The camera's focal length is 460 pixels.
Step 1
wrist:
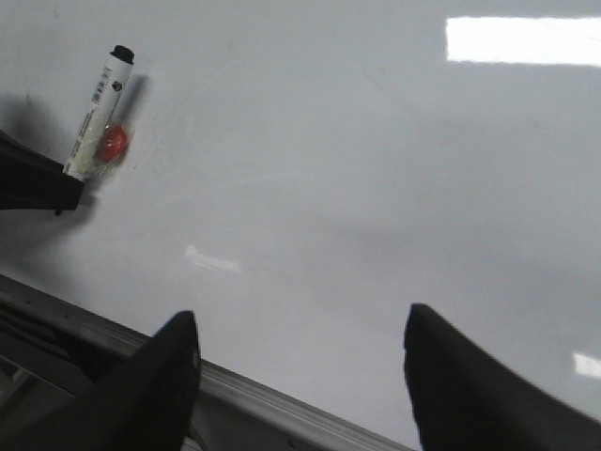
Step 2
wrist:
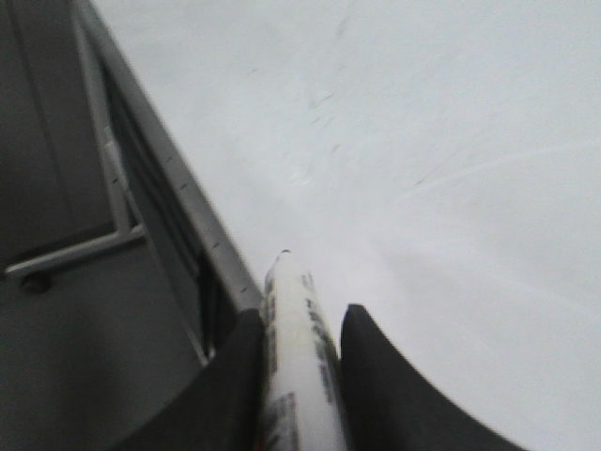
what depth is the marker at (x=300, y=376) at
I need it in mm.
86
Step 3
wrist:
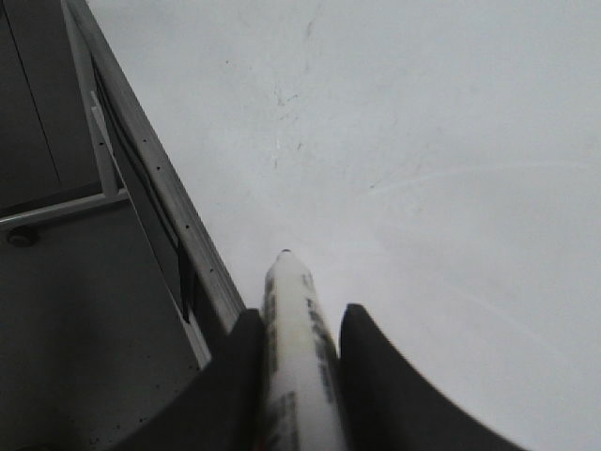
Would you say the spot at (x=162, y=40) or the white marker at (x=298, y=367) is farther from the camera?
spot at (x=162, y=40)
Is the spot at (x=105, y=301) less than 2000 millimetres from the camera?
Yes
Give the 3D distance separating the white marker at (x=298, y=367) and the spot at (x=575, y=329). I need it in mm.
175
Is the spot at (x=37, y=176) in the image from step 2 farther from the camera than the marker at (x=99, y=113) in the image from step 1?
Yes
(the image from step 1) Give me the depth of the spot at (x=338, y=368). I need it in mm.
278
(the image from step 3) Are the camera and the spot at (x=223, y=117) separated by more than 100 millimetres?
Yes
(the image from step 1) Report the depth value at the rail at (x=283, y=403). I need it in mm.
289
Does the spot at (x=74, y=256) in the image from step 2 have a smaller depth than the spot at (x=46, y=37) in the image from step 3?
No
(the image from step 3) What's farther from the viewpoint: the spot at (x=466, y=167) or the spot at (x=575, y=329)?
spot at (x=466, y=167)
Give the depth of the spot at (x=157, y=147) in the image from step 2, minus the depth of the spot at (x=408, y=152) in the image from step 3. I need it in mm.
112
